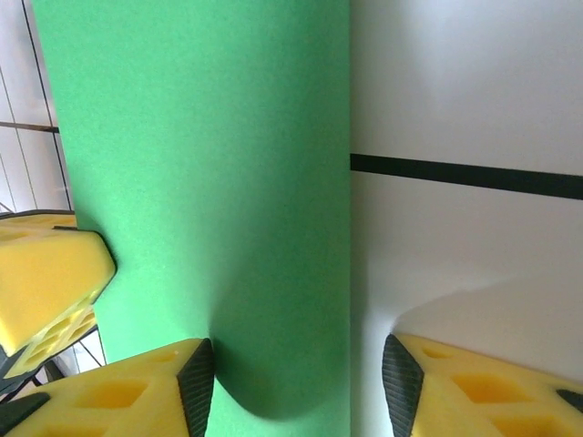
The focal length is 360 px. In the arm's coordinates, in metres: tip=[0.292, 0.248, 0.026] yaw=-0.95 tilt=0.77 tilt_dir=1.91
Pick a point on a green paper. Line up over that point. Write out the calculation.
Green paper: pixel (203, 109)
Going straight down, the gripper lands at: (299, 355)
Offset right in the image ≈ -0.015 m
Offset up in the image ≈ 0.062 m
Image right, in the arm's axes = (cos(yaw), sin(yaw)) = (cos(-0.95), sin(-0.95)) = (0.582, -0.813)
Image up, in the arm's axes = (-sin(yaw), cos(yaw)) = (0.813, 0.582)
Move = offset right * image right + offset up * image up = -0.015 * (0.582, -0.813) + 0.062 * (0.813, 0.582) = (0.042, 0.048) m
New position = tip + move = (0.292, 0.248) + (0.042, 0.048) = (0.334, 0.296) m
Distance to move = sqrt(0.042^2 + 0.048^2) = 0.064 m
Already lined up (within 0.02 m)? 0.064 >= 0.02, so no
